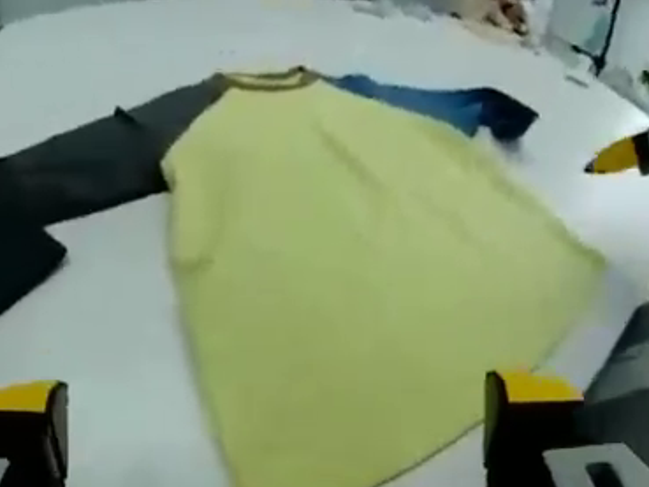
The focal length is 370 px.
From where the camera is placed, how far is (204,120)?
33.9 cm

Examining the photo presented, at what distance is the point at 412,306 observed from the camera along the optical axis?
23.4 centimetres

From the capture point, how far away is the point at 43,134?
0.287m

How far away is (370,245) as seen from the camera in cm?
26.6

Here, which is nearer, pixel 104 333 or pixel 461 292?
pixel 104 333

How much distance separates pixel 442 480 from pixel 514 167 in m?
0.366

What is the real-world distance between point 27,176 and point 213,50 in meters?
0.379

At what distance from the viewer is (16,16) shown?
143.2 centimetres

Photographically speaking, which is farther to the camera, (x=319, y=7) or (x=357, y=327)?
(x=319, y=7)

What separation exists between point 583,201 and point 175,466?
498mm

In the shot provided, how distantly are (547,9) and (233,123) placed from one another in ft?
17.103

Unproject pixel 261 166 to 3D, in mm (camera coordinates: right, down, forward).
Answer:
(-52, -65, 304)

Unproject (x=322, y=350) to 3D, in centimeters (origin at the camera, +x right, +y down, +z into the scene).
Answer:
(0.0, 5.9, 20.1)

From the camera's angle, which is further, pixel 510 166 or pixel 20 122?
pixel 510 166

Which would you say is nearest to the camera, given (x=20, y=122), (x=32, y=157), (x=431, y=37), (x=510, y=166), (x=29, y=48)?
(x=32, y=157)

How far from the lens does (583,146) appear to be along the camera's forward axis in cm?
54.1

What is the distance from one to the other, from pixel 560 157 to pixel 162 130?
540mm

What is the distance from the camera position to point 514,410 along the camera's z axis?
8.2cm

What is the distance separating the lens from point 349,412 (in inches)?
7.04

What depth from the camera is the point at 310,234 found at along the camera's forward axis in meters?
0.261

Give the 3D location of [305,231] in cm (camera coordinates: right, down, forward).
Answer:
(-1.4, -0.9, 26.3)

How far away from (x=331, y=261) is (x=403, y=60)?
0.536 meters

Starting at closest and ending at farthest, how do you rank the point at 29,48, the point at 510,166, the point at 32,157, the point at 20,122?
the point at 32,157
the point at 20,122
the point at 510,166
the point at 29,48
